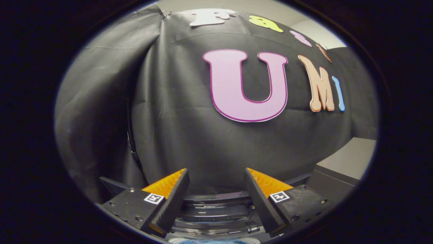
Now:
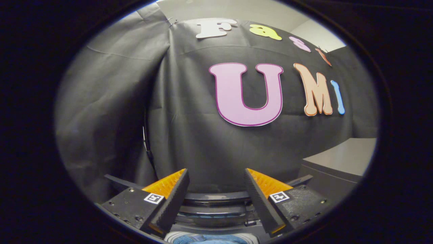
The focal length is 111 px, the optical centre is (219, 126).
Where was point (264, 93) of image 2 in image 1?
[267, 84]
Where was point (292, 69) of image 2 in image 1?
[296, 60]
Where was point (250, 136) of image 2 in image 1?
[251, 133]
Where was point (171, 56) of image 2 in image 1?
[160, 45]
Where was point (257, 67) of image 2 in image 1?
[259, 55]
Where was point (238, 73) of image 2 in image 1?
[238, 61]
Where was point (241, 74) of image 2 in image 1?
[241, 61]
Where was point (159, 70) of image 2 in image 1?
[144, 60]
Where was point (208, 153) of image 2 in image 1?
[202, 154]
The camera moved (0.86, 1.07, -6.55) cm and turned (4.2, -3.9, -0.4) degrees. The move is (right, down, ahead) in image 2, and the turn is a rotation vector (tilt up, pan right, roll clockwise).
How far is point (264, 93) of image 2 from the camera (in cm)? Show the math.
Same point in image 1: (267, 84)
Lens distortion: too large to triangulate
Depth ≈ 38.5 cm
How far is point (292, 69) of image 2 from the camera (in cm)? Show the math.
Same point in image 1: (296, 60)
Lens distortion: too large to triangulate
Depth ≈ 36.7 cm
